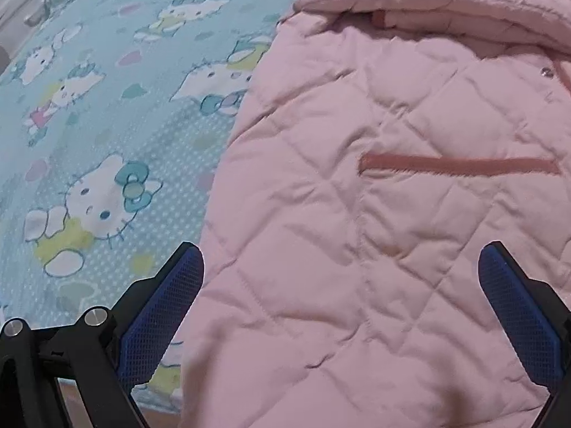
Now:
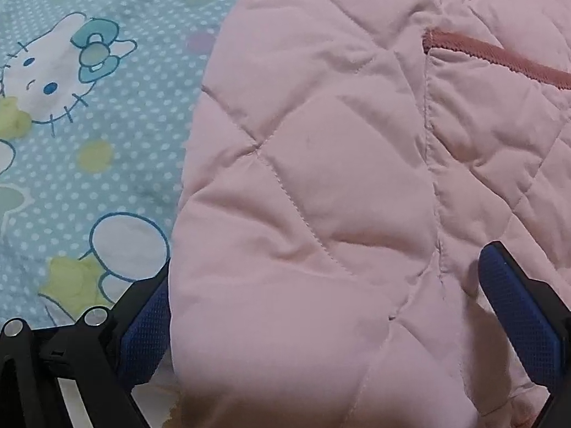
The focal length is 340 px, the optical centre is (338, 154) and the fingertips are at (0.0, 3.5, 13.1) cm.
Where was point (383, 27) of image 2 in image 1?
[324, 162]
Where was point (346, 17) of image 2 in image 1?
[299, 157]
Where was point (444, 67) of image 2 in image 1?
[373, 185]
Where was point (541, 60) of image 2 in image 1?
[470, 154]
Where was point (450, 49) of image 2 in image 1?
[379, 169]
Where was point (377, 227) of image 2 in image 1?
[308, 308]
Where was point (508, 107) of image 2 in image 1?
[424, 210]
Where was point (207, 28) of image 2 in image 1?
[210, 169]
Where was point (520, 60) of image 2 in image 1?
[444, 162]
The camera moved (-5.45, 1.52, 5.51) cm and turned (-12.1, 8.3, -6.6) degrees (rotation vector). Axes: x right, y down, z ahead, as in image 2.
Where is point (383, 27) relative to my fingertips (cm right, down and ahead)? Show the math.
Same point in image 1: (324, 162)
Lens distortion: small
Corrected for the turn = (324, 162) rotated by (12.1, -8.3, 6.6) degrees = (277, 84)
Parallax in x = 277 - 383 = -106 px
Pixels from centre = 277 - 338 = -61 px
Depth = (focal length × move right - pixels from centre × move ahead) / parallax = (340 × (-5.45) - (-61) × 5.51) / (-106) = (-1853 - (-336.11)) / (-106) = -1516.89 / (-106) = 14.3 cm
Right of the camera ≈ 2.0 cm
Down from the camera ≈ -5.6 cm
Offset = (right, down, depth) - fingertips = (2.0, -5.6, 14.3) - (0.0, 3.5, 13.1) = (2.0, -9.1, 1.2) cm
If I closed now, would that point be between the fingertips? no
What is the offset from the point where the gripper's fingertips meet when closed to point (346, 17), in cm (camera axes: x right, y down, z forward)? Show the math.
Same point in image 1: (299, 157)
Lens distortion: small
Corrected for the turn = (299, 157) rotated by (12.1, -8.3, 6.6) degrees = (251, 76)
Parallax in x = 251 - 346 = -95 px
Pixels from centre = 251 - 338 = -87 px
Depth = (focal length × move right - pixels from centre × move ahead) / parallax = (340 × (-5.45) - (-87) × 5.51) / (-95) = (-1853 - (-479.37)) / (-95) = -1373.63 / (-95) = 14.5 cm
Right of the camera ≈ 0.4 cm
Down from the camera ≈ -6.1 cm
Offset = (right, down, depth) - fingertips = (0.4, -6.1, 14.5) - (0.0, 3.5, 13.1) = (0.4, -9.6, 1.4) cm
If I closed now, would that point be between the fingertips? no
